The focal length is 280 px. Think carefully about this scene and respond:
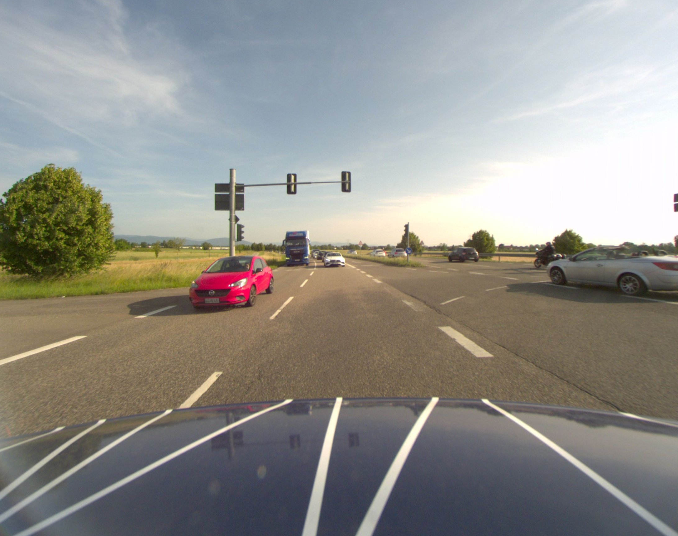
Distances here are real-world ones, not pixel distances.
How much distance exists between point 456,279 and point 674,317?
8229 mm

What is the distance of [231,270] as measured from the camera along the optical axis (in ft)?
29.8

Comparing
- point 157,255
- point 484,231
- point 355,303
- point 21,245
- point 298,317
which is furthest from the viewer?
point 157,255

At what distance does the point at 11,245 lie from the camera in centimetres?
1526

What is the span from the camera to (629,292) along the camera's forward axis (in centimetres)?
787

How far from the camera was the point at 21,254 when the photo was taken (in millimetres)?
14806

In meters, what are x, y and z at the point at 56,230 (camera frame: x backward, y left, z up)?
(-14.77, 14.65, 1.95)

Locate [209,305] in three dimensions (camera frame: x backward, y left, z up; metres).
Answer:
(-7.53, 3.40, -0.98)

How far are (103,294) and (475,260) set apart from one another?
88.5ft

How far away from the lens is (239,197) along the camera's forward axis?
18.8 metres

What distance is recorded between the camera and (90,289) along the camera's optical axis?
1303 centimetres

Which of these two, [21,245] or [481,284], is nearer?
[481,284]

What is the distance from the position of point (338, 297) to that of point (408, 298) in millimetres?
2402

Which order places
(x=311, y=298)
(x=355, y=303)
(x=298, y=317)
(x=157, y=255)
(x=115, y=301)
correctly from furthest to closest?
1. (x=157, y=255)
2. (x=115, y=301)
3. (x=311, y=298)
4. (x=355, y=303)
5. (x=298, y=317)

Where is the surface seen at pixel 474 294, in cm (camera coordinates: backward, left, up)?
(-979, -469, -88)

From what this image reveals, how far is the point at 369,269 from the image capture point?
22751 millimetres

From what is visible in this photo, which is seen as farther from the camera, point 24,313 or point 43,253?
point 43,253

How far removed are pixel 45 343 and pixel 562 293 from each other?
1372cm

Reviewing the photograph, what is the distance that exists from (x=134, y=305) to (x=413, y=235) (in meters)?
58.8

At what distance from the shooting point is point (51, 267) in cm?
1509

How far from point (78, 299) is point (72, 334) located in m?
6.74

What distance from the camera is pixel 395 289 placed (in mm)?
11574

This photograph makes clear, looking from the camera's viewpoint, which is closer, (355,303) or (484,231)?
(355,303)
